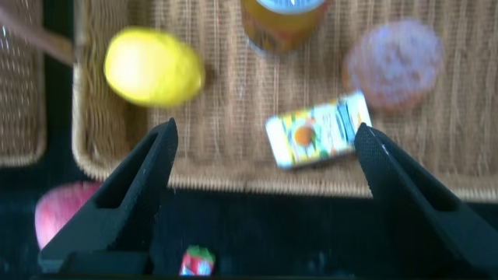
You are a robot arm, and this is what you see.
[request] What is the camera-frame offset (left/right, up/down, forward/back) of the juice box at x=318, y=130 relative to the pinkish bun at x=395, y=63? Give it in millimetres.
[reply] 51mm to the left, 48mm down, 19mm forward.
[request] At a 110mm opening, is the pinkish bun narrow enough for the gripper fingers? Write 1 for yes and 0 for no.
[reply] 1
